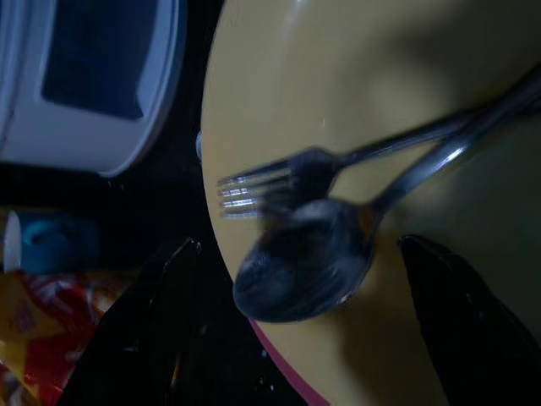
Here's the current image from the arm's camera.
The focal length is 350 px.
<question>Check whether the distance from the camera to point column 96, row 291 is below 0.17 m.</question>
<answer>No.</answer>
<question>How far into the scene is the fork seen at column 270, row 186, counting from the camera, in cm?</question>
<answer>15.1 cm.</answer>
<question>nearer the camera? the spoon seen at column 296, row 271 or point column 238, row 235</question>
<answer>The spoon seen at column 296, row 271.</answer>
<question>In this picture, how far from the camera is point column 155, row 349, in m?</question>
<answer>0.072 m.</answer>
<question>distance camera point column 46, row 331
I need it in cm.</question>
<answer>22.1 cm.</answer>
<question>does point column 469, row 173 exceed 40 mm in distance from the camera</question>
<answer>Yes.</answer>
